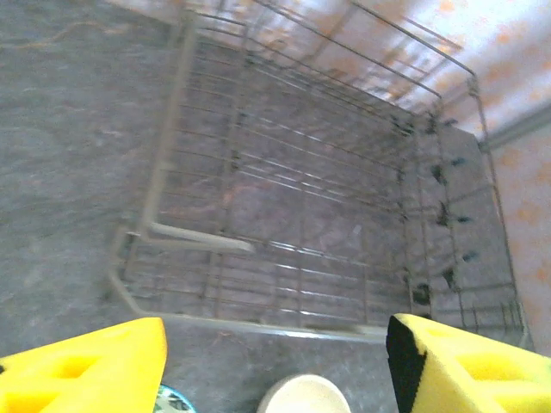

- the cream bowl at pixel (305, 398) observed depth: 0.391 m
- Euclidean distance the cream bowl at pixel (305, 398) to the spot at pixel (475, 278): 0.457 m
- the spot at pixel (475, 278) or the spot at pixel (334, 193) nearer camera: the spot at pixel (334, 193)
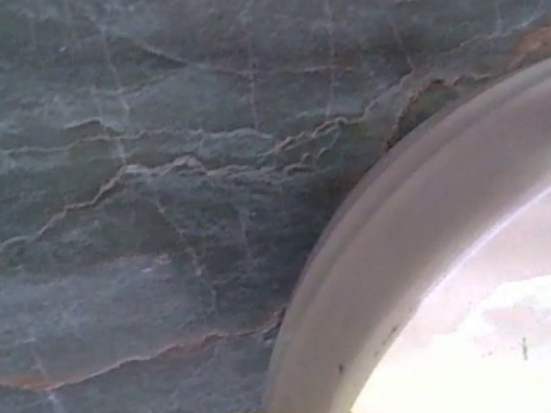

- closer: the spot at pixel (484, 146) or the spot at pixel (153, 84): the spot at pixel (484, 146)
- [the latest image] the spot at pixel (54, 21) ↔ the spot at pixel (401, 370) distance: 0.083 m
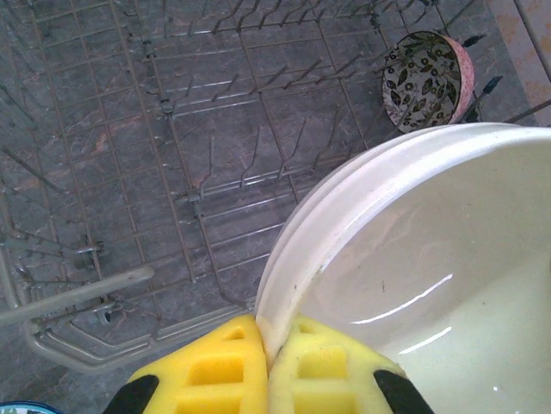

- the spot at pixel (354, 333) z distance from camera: 0.132 m
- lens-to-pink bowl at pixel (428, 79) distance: 0.422 m
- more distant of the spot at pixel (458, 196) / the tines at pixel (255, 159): the tines at pixel (255, 159)
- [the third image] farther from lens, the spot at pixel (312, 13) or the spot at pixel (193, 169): the spot at pixel (312, 13)
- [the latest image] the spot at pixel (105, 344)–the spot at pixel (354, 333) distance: 0.274 m
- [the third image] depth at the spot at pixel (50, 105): 0.365 m
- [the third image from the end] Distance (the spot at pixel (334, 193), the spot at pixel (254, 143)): 0.158 m
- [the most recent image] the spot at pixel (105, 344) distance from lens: 0.315 m
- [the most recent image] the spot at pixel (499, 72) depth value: 0.556 m
